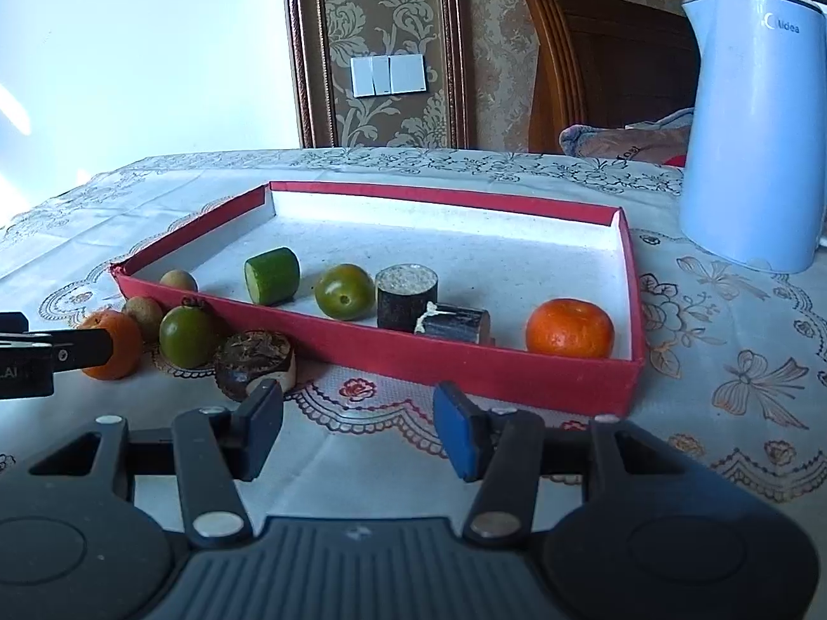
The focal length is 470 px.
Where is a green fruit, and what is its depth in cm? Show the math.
Position in the image: (189, 340)
Edge pixels: (189, 306), (189, 368)
Span in pixels = 368 − 306 = 62 px
Real span ≈ 3.4 cm
Depth = focal length × real span ÷ span in pixels = 470 × 3.4 ÷ 62 = 25.8 cm
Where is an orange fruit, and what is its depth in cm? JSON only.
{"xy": [574, 328], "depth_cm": 20.3}
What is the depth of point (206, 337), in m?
0.248
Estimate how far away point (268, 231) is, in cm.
42.1
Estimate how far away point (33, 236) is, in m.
0.510
